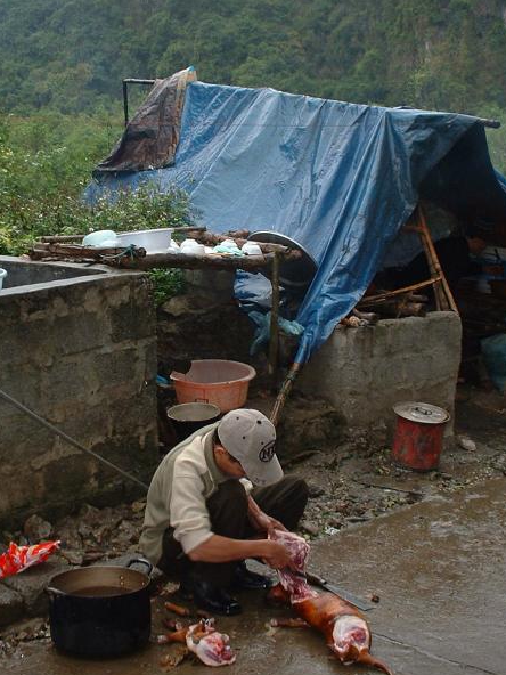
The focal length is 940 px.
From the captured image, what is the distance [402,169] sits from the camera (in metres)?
8.05

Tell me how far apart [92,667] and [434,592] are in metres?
1.94

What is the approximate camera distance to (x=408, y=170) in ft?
26.4

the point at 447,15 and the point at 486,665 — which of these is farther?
the point at 447,15

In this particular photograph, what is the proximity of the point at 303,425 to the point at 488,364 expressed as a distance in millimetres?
2908

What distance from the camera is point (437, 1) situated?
28.9 meters

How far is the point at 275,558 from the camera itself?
440cm

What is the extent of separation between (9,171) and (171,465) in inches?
302

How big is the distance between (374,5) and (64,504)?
93.9ft

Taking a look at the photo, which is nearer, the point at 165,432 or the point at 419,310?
the point at 165,432

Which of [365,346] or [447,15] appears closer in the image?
[365,346]

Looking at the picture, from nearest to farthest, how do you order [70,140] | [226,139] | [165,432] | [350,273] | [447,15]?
[165,432] → [350,273] → [226,139] → [70,140] → [447,15]

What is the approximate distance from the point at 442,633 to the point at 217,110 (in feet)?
23.9

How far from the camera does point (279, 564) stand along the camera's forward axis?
445 centimetres

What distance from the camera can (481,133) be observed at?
325 inches

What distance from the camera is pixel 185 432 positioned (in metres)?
6.32

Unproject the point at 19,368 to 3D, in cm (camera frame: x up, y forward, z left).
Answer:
(-18, 532, 133)

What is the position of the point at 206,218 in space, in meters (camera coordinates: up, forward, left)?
(1.19, 9.32, 0.46)

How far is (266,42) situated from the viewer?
29.1 m

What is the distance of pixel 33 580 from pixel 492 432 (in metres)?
4.96

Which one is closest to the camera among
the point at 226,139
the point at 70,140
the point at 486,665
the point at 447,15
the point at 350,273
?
the point at 486,665

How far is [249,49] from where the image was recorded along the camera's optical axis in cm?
2866

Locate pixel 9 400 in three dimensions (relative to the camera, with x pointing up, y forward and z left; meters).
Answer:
(-0.34, 4.99, 1.30)
